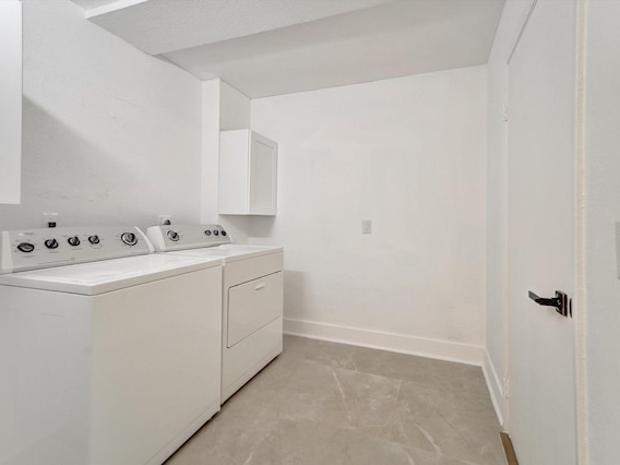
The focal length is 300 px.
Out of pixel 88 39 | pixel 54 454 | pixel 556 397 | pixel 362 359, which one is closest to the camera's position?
pixel 556 397

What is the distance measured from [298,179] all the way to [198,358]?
192cm

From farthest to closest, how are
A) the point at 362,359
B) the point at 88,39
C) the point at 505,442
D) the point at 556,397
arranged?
the point at 362,359 → the point at 88,39 → the point at 505,442 → the point at 556,397

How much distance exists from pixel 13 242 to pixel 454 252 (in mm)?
2727

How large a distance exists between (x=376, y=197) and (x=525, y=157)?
1.45 meters

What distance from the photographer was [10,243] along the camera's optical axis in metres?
1.18

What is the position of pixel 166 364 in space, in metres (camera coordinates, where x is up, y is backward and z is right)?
(-0.60, -1.34, -0.65)

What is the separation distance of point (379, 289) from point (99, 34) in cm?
276

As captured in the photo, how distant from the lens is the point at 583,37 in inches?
29.8

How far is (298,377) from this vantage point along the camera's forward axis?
84.2 inches

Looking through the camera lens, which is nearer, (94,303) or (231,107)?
(94,303)

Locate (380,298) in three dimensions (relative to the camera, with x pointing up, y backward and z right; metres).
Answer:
(-0.60, -2.69, 0.64)

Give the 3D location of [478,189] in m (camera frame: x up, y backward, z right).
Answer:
(0.35, -2.40, 1.37)

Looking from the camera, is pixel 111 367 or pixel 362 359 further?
pixel 362 359

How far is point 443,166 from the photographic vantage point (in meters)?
2.49

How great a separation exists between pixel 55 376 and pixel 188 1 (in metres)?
1.89

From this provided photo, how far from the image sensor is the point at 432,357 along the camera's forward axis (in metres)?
2.49

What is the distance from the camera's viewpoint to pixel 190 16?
68.5 inches

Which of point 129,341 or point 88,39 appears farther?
point 88,39

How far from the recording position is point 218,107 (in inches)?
106

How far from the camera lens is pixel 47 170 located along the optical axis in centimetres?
161

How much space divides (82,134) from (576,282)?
239 cm

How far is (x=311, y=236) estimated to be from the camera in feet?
9.64
